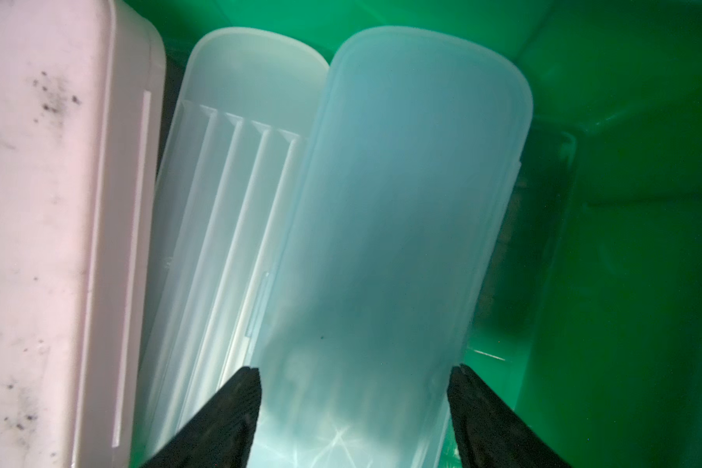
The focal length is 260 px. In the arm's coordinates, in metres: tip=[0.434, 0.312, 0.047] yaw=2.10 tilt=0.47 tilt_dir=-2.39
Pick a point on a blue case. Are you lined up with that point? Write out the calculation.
Blue case: pixel (393, 202)
Going straight down, the gripper lands at: (347, 375)
Error right in the image ≈ 0.017 m
Error up in the image ≈ 0.061 m
Image right, in the arm's axes = (cos(yaw), sin(yaw)) = (cos(2.10), sin(2.10)) = (-0.505, 0.863)
Image up, in the arm's axes = (-sin(yaw), cos(yaw)) = (-0.863, -0.505)
Move = error right × image right + error up × image up = 0.017 × (-0.505, 0.863) + 0.061 × (-0.863, -0.505) = (-0.061, -0.016) m
Target = tip + move = (0.434, 0.312) + (-0.061, -0.016) = (0.373, 0.296) m
Length of the move = √((-0.061)² + (-0.016)²) = 0.063 m
Lined up (within 0.02 m)? 0.063 ≥ 0.02, so no
